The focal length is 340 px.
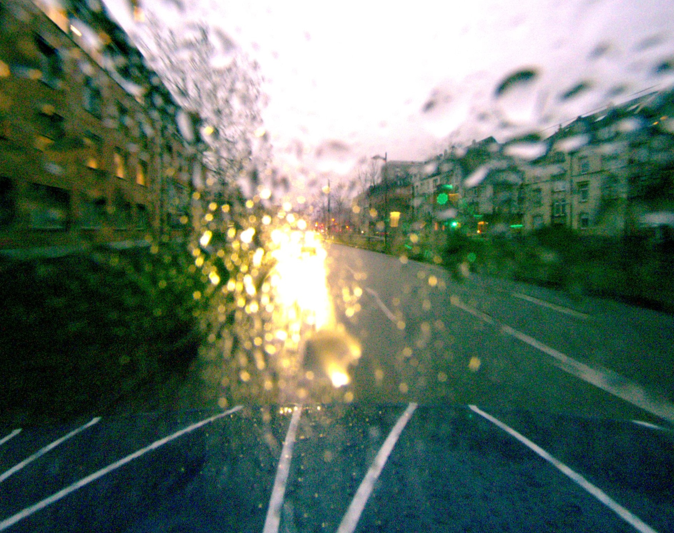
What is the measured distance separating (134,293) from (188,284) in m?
1.65

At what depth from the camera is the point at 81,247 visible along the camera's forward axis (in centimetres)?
1661

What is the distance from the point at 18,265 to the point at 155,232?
1551 cm

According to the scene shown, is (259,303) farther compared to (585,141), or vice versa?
(585,141)

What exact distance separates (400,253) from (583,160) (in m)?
41.9

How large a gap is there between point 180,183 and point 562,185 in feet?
165

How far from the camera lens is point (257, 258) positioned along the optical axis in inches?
654

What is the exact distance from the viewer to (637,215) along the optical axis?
4061 cm

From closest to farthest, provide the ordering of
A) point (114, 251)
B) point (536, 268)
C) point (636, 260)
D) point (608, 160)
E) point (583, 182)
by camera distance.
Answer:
point (536, 268) → point (636, 260) → point (114, 251) → point (608, 160) → point (583, 182)

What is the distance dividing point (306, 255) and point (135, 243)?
522 inches

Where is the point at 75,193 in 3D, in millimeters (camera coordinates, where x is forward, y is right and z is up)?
(15908, -13619, 3755)

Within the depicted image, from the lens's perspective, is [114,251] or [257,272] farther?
[114,251]

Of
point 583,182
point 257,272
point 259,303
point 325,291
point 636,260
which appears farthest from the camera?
point 583,182

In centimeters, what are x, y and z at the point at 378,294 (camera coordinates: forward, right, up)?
(841, 96, -64)

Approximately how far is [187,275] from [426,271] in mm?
7998

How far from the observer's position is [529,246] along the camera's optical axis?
76.3ft

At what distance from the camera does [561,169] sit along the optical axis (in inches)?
1945

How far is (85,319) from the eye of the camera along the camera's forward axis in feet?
17.5

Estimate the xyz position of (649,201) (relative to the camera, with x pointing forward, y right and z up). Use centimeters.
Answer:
(3927, 3283, 708)

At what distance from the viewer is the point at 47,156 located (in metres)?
13.6

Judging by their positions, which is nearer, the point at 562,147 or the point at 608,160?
the point at 608,160

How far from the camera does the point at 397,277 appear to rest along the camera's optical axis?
418 inches

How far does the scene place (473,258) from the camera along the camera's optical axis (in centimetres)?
1357
